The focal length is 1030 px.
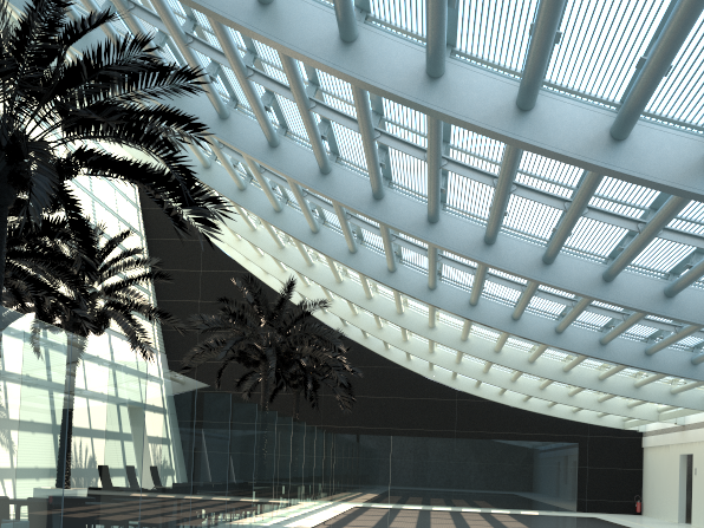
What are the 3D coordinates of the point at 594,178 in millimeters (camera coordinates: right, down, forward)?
(2678, -913, 11734)

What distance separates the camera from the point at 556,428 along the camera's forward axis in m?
40.1

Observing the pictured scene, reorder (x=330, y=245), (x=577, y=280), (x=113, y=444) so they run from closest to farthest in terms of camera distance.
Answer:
(x=113, y=444) → (x=577, y=280) → (x=330, y=245)

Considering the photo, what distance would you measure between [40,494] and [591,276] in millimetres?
9671

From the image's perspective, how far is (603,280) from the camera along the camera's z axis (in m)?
16.2

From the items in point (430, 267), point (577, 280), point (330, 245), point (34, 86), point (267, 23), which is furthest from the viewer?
point (330, 245)

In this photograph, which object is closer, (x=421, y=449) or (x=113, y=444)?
(x=113, y=444)

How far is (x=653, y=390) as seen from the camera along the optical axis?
90.9ft

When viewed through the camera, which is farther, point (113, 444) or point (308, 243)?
point (308, 243)

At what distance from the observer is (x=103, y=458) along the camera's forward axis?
37.4 ft

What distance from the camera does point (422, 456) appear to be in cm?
3897

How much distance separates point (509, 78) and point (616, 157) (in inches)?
52.4

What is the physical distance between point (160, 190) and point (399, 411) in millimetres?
29362

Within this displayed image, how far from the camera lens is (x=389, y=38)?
10.8 meters

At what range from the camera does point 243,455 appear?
20.1 metres

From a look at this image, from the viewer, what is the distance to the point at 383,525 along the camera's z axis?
2554cm

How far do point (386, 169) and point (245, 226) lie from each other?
13.6m

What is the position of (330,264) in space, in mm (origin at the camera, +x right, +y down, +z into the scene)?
(-560, 26, 26353)

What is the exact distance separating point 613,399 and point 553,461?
5.82 meters

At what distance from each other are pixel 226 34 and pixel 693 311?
8236 mm

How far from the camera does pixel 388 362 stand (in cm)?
4110

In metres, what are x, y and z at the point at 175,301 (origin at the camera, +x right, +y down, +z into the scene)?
(-7.25, 1.56, 42.26)

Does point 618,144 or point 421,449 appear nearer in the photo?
point 618,144
